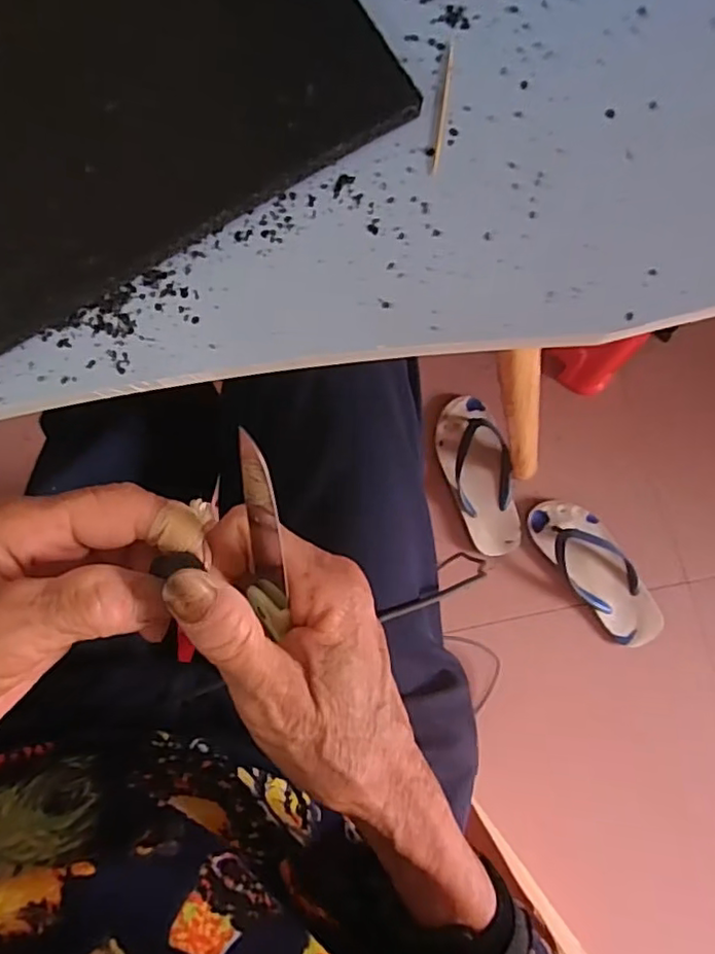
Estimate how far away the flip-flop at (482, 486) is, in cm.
91.6
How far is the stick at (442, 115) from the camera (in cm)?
26.9
